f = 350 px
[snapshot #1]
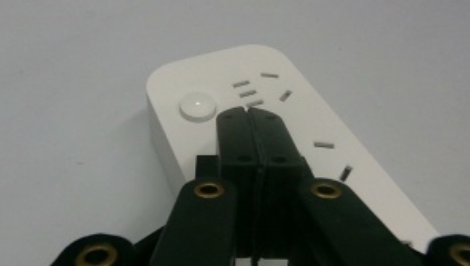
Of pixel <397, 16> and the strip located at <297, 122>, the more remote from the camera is pixel <397, 16>.
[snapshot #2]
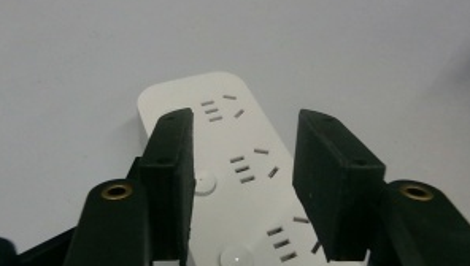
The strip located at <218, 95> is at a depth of 20.6cm.
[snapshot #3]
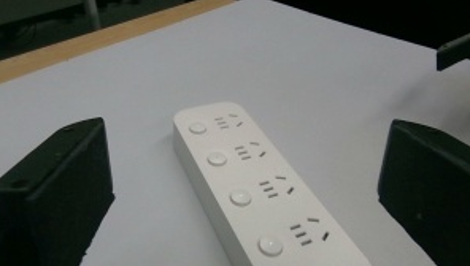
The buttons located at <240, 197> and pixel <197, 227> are 4.4cm apart.
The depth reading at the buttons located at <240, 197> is 23.7cm.
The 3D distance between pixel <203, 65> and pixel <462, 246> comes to 40.8cm.
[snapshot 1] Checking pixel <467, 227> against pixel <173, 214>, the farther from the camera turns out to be pixel <467, 227>.
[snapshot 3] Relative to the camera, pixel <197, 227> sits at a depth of 25.4cm.
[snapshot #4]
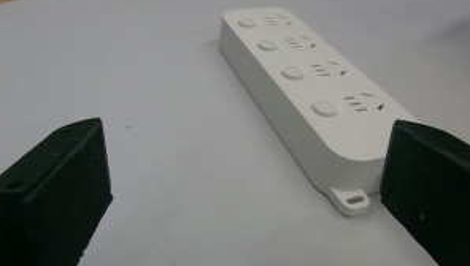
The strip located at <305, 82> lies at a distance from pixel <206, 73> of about 9.5cm.
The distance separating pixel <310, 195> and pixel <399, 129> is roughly 10.9cm.
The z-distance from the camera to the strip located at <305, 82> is 23.4cm.
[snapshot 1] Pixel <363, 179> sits 12.2cm from the camera.
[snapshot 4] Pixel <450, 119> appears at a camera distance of 26.8cm.
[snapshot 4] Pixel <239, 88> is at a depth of 28.0cm.
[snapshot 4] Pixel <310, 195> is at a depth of 19.8cm.
